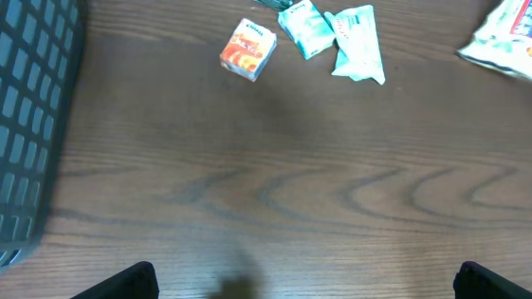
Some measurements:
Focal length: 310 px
| the orange box physical width | 56 millimetres |
